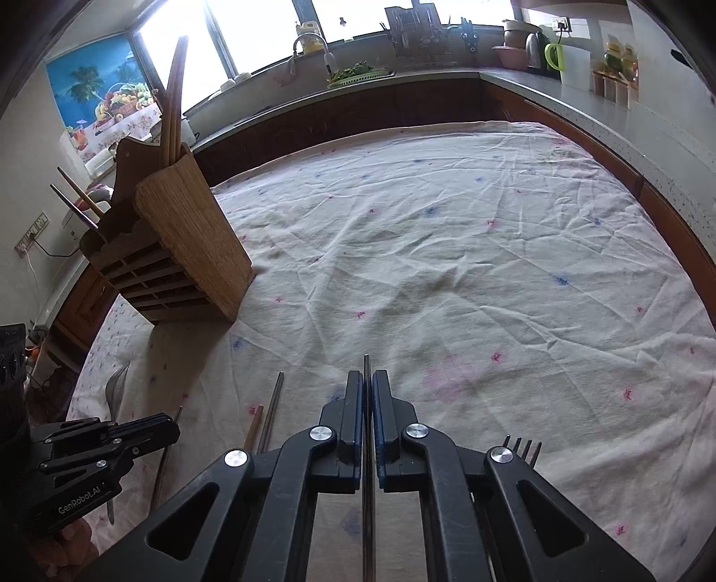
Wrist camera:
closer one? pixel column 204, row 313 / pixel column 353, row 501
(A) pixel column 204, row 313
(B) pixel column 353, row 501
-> B
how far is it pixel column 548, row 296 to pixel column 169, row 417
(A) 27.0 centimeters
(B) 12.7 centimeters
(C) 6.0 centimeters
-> A
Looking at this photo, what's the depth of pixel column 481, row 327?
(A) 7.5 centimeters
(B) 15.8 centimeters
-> B
